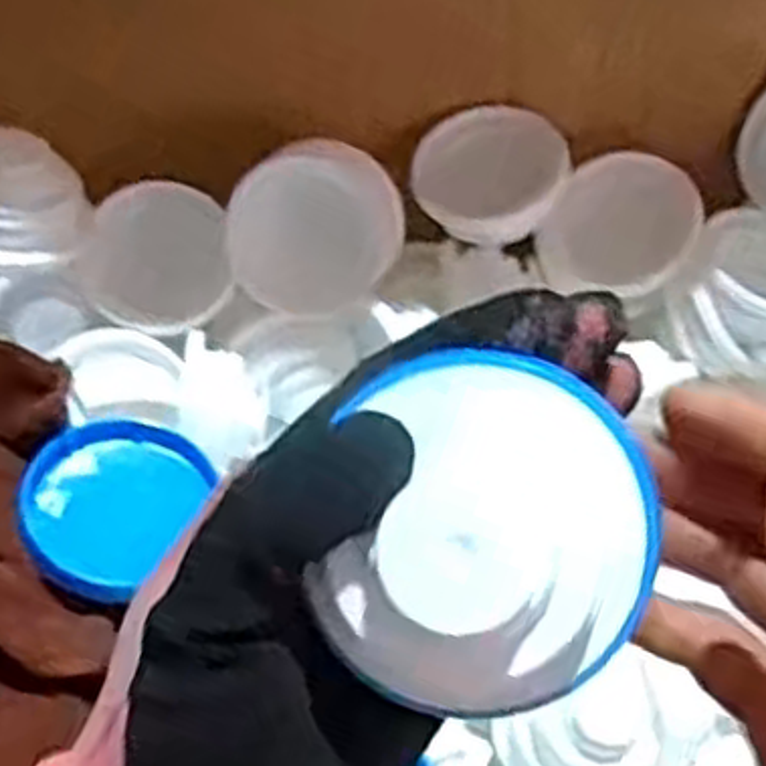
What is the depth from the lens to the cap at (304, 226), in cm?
61.9
